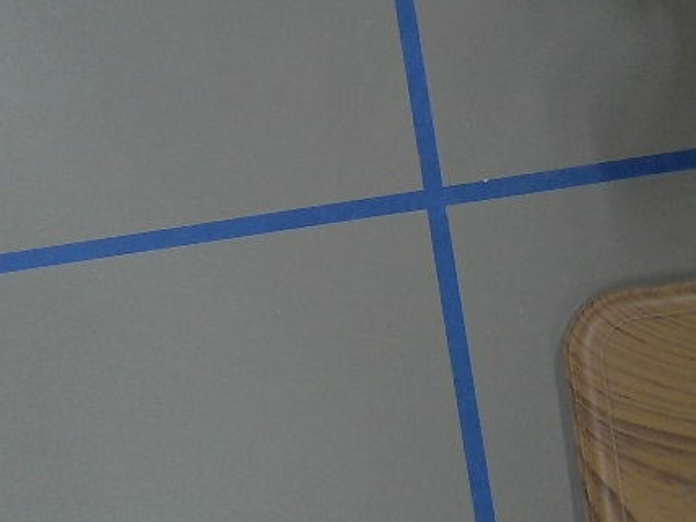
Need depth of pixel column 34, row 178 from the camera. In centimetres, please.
39.4

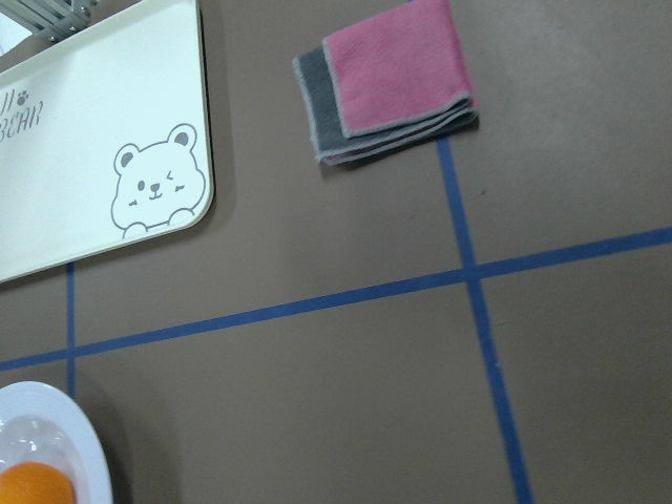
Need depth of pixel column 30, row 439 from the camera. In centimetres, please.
45.4

